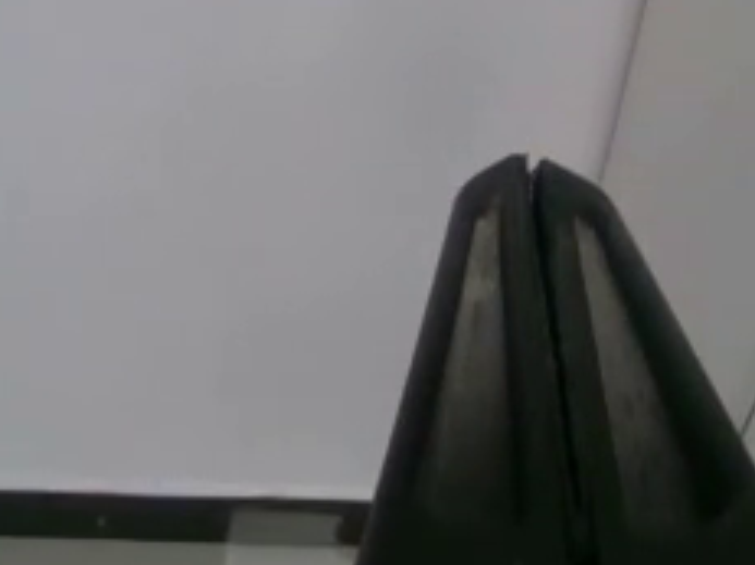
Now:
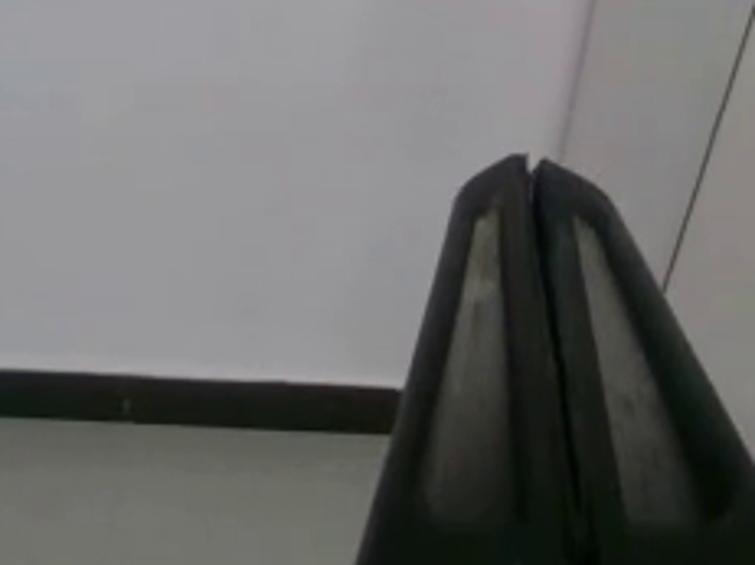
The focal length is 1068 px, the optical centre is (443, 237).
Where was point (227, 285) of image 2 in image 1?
[205, 404]
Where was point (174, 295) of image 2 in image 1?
[147, 414]
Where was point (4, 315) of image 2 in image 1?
out of view
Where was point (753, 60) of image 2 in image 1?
out of view
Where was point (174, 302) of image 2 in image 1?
[147, 421]
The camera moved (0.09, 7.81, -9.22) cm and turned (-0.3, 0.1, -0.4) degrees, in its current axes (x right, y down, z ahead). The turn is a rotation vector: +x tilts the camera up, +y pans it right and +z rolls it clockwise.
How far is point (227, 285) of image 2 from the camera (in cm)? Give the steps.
Match in image 1: (205, 404)
Lens distortion: small
With the camera's turn undone = (205, 404) rotated by (0.3, -0.1, 0.4) degrees = (202, 397)
Parallax in y = 397 − 285 = 112 px
Pixels from centre = 397 − 237 = 160 px
Depth = (focal length × move down − pixels from centre × move ahead) / parallax = (1068 × 7.81 − 160 × (-9.22)) / 112 = (8341.08 − (-1475.2)) / 112 = 9816.28 / 112 = 87.6 cm
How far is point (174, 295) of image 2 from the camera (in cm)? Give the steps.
Match in image 1: (147, 414)
Lens distortion: small
With the camera's turn undone = (147, 414) rotated by (0.3, -0.1, 0.4) degrees = (144, 406)
Parallax in y = 406 − 295 = 111 px
Pixels from centre = 406 − 237 = 169 px
Depth = (focal length × move down − pixels from centre × move ahead) / parallax = (1068 × 7.81 − 169 × (-9.22)) / 111 = (8341.08 − (-1558.18)) / 111 = 9899.26 / 111 = 89.2 cm
